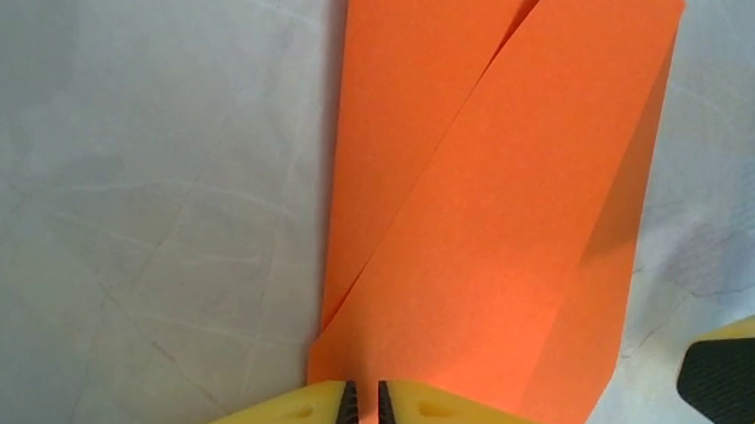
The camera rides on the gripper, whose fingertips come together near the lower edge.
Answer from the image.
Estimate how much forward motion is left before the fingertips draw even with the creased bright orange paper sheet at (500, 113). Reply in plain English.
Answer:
Estimated 0.9 inches.
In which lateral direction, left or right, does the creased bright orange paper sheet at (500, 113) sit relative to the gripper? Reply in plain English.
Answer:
That's right.
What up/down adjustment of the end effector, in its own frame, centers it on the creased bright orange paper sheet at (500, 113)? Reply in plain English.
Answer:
It's 1.7 inches up.
